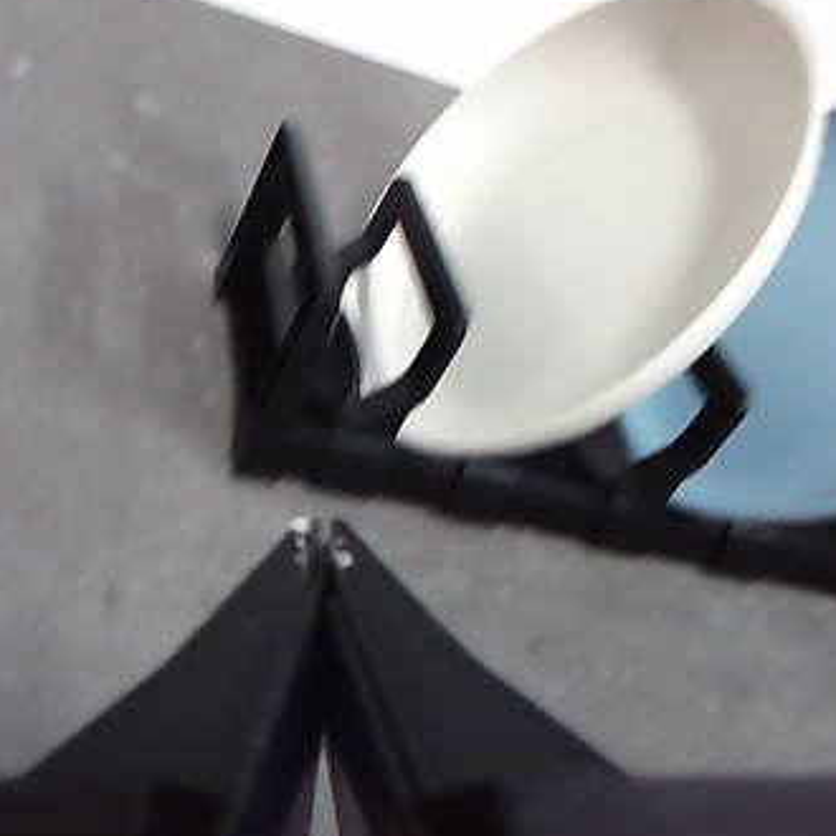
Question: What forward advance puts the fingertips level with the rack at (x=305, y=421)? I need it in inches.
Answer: 10 in

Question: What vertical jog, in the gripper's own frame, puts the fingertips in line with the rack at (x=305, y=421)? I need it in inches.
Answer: down by 4 in

